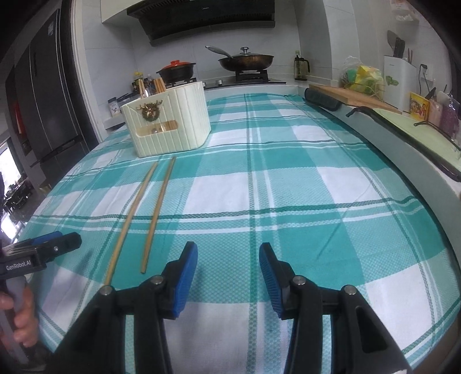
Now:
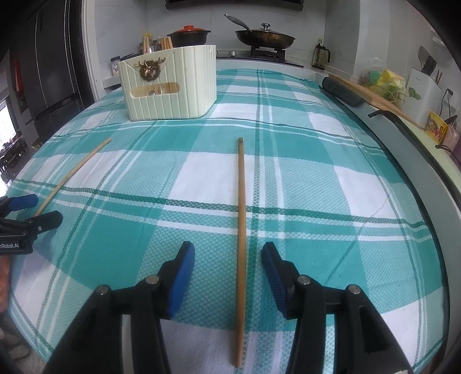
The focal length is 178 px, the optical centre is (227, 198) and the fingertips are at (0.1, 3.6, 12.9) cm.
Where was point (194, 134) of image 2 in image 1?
[197, 162]
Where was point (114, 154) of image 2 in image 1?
[130, 186]
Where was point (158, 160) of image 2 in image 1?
[169, 187]
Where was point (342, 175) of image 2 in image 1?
[324, 173]
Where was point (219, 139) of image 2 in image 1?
[217, 163]
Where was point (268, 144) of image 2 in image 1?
[258, 161]
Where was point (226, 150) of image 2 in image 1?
[224, 171]
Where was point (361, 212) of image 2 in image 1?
[344, 199]
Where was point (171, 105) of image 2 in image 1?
[173, 140]
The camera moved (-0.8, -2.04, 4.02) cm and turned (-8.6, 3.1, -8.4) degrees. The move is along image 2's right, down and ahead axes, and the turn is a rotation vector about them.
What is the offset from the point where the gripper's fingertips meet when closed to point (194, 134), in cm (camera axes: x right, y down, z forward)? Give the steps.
Match in image 1: (197, 162)
Lens distortion: small
With the camera's turn undone = (197, 162) rotated by (8.6, -3.1, 8.4) degrees = (193, 128)
Parallax in y = 128 - 134 = -6 px, too small to triangulate
Estimated depth ≈ 23.2 cm
Right of the camera ≈ -4.5 cm
Down from the camera ≈ -9.0 cm
From the fingertips = (right, down, depth) - fingertips = (-4.5, -9.0, 23.2) - (0.1, 3.6, 12.9) = (-4.6, -12.6, 10.3) cm
Between the fingers? no
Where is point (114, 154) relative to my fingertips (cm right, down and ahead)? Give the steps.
Match in image 1: (130, 186)
Lens distortion: too large to triangulate
Estimated depth ≈ 20.5 cm
Right of the camera ≈ -15.7 cm
Down from the camera ≈ -6.1 cm
From the fingertips = (right, down, depth) - fingertips = (-15.7, -6.1, 20.5) - (0.1, 3.6, 12.9) = (-15.8, -9.7, 7.6) cm
Between the fingers? no
